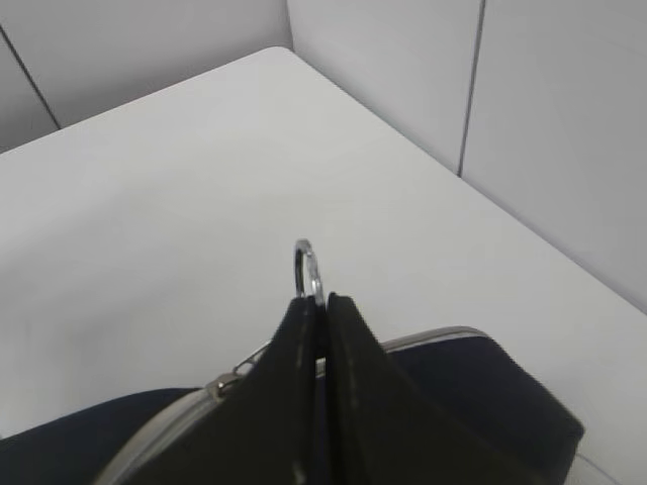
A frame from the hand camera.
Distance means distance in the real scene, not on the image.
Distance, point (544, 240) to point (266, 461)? 46.1 centimetres
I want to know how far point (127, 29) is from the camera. 71.8 centimetres
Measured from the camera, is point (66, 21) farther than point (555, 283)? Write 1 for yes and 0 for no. 1
